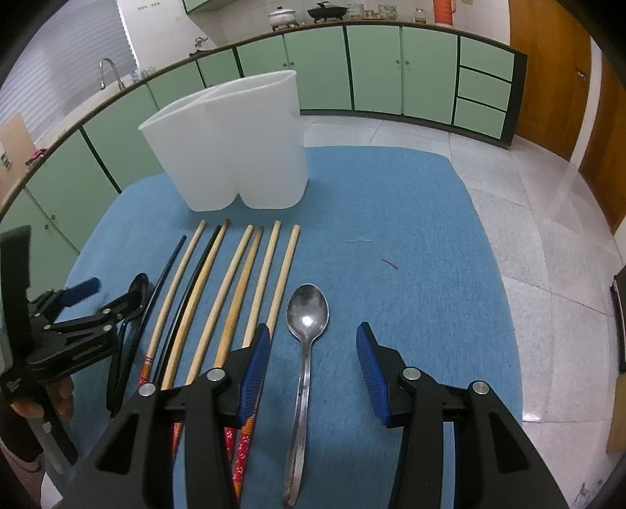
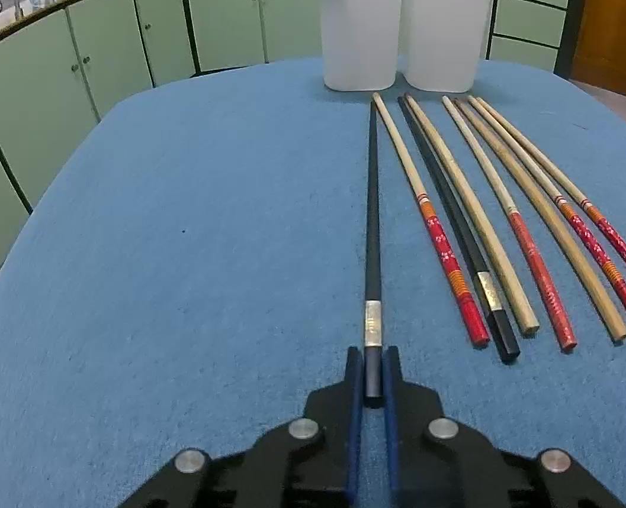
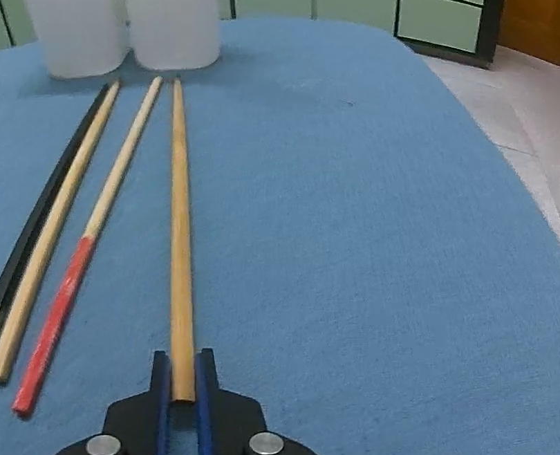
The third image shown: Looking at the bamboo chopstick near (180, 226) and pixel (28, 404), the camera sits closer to pixel (28, 404).
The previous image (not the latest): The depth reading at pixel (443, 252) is 6.0 inches.
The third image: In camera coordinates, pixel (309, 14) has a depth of 67.3 inches.
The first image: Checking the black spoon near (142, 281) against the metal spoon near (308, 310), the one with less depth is the metal spoon.
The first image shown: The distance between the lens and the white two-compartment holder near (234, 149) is 6.7 inches.
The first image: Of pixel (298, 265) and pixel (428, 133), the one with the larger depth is pixel (428, 133).
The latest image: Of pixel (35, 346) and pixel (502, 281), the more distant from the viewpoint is pixel (502, 281).
